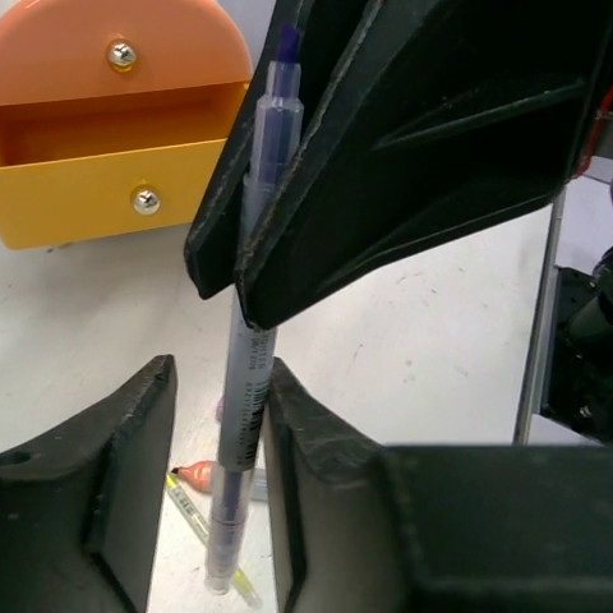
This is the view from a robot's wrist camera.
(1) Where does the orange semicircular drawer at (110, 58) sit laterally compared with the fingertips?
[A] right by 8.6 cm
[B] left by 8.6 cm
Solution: [B]
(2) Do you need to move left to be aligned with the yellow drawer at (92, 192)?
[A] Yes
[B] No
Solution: [A]
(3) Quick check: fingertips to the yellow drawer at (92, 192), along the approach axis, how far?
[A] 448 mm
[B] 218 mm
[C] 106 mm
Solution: [B]
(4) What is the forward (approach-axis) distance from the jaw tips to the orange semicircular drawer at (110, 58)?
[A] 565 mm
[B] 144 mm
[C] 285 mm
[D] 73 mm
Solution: [C]
